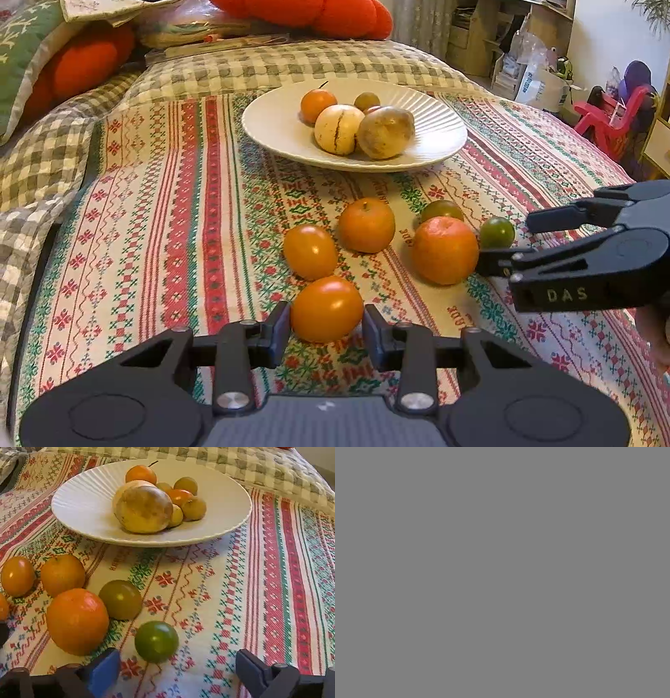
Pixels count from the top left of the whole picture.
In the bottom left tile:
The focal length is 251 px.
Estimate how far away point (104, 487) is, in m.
0.284
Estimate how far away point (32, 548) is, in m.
0.231
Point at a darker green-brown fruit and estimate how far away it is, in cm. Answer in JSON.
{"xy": [121, 599], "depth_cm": 17.2}
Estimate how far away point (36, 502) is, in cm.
31.2
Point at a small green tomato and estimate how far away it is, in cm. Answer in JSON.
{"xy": [156, 641], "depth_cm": 15.0}
